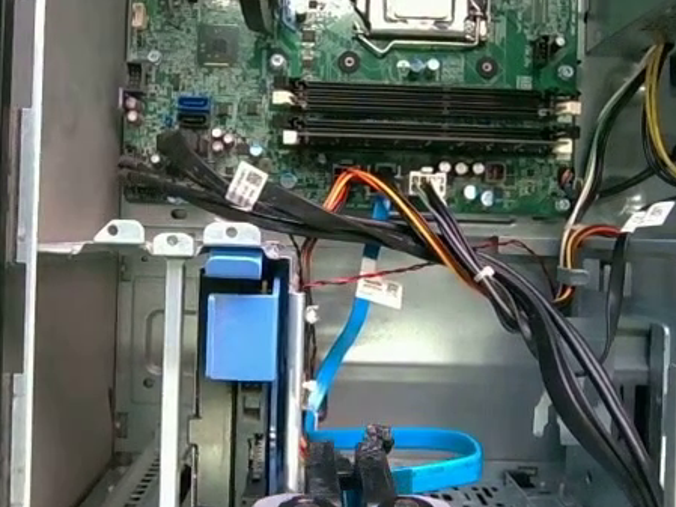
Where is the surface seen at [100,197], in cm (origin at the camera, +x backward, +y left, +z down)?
(-28.3, 11.5, -2.7)

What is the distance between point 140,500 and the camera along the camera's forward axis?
0.848ft

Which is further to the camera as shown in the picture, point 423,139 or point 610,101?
point 610,101

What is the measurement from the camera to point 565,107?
1.013ft

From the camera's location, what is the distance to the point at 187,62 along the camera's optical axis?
313 millimetres

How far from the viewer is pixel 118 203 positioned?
0.31 meters

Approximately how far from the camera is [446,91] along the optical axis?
316 millimetres

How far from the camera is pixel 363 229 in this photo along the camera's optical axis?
0.26 meters

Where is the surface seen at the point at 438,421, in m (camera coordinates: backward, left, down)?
(-0.348, -0.057, 0.096)

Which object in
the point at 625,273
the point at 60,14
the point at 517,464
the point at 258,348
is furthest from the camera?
the point at 517,464

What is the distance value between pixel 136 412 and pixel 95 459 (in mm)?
45

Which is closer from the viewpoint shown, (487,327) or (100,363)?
(100,363)

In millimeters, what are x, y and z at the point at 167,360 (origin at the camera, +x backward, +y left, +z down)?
(-182, 52, 33)

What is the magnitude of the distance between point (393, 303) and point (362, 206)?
0.06m

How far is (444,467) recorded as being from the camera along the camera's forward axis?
174mm

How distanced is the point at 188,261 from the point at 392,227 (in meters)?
0.12

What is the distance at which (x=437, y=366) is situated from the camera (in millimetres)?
346

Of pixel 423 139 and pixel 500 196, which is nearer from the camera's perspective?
pixel 423 139

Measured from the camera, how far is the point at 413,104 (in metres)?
0.31

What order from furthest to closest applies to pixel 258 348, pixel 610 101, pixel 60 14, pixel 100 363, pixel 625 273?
1. pixel 610 101
2. pixel 100 363
3. pixel 625 273
4. pixel 60 14
5. pixel 258 348

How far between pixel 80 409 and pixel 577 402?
0.21m

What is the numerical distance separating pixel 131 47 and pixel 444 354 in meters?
0.24

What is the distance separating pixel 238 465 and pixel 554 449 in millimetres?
227
